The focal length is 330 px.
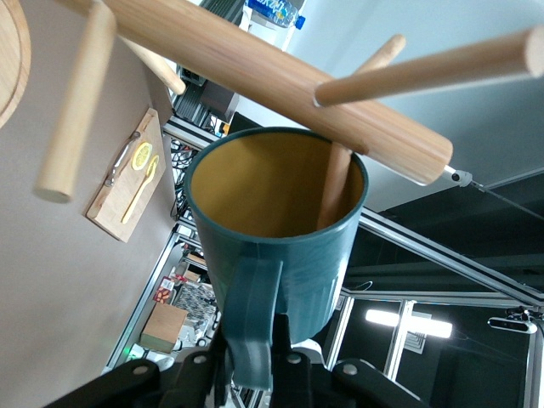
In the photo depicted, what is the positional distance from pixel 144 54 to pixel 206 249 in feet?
0.382

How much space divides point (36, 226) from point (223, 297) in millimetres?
381

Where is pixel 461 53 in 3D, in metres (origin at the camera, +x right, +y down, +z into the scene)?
(0.045, -0.038, 0.079)

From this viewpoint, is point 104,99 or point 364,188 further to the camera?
point 104,99

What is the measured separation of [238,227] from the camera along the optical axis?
0.200 metres

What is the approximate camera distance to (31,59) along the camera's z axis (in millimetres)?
285

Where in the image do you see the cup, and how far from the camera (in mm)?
(281,246), 119 mm

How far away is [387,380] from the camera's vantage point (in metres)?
0.104

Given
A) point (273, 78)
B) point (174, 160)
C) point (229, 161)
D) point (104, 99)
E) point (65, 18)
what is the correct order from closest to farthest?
point (273, 78)
point (229, 161)
point (65, 18)
point (104, 99)
point (174, 160)

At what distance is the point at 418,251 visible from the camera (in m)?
0.903

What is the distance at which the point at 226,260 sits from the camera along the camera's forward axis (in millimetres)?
133

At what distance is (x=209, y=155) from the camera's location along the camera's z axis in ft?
0.542

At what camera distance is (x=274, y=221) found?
20.5cm

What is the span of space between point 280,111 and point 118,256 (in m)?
0.915

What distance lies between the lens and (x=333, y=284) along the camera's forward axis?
15.4 centimetres

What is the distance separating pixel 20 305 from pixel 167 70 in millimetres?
466

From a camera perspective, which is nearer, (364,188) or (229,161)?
(364,188)

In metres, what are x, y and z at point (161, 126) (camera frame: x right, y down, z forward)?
(-0.253, -0.182, 0.733)
